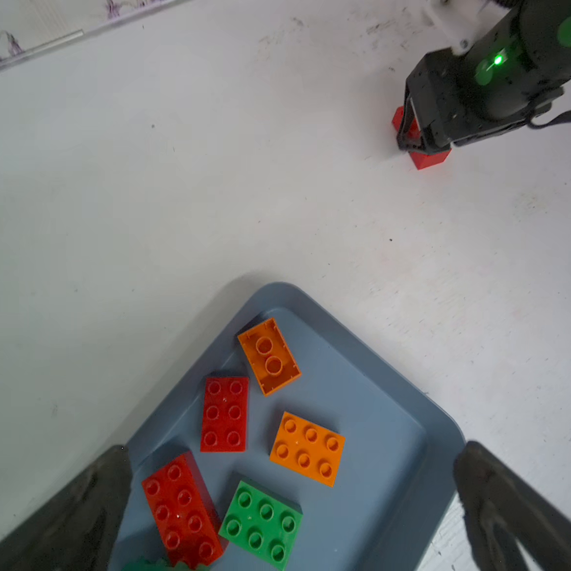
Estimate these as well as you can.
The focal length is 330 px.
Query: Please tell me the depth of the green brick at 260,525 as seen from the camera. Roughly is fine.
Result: 22 centimetres
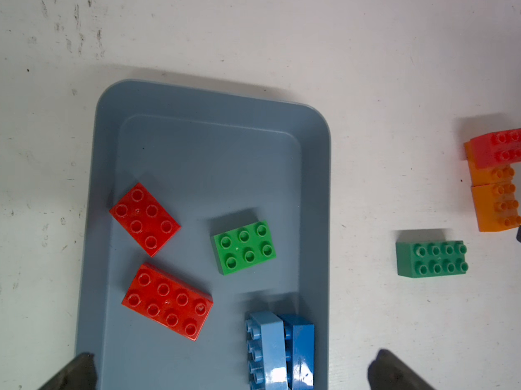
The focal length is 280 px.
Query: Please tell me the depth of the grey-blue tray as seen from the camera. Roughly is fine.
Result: 26 centimetres
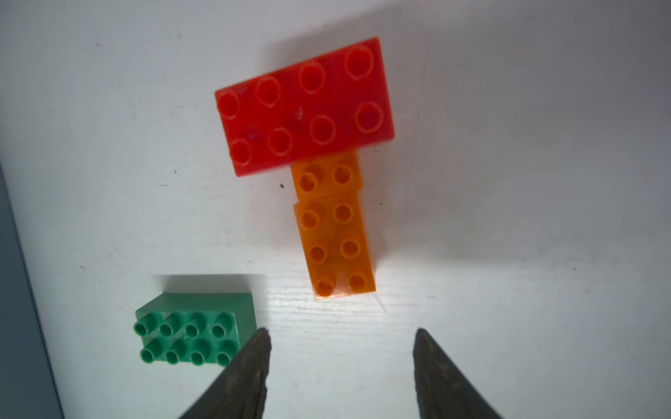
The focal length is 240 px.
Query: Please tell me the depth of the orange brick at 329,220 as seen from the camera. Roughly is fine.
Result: 11 centimetres
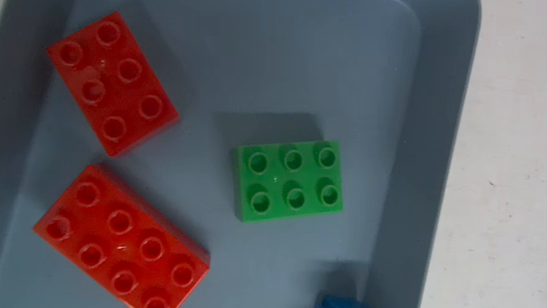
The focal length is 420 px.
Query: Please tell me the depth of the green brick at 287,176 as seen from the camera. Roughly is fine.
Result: 19 centimetres
